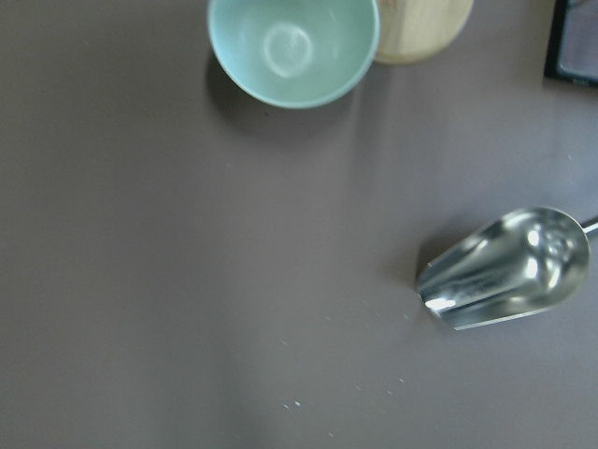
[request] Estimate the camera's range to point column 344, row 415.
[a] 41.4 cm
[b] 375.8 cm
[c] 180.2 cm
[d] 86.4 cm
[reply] a
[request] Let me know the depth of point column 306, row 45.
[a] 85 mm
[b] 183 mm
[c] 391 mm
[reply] c
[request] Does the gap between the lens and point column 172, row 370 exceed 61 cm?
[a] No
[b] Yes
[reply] a
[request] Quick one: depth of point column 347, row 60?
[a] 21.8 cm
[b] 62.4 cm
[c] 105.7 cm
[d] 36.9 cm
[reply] d
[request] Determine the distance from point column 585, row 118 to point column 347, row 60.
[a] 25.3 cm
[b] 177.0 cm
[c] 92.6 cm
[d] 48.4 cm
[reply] a
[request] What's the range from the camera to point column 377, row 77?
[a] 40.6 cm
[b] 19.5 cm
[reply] a
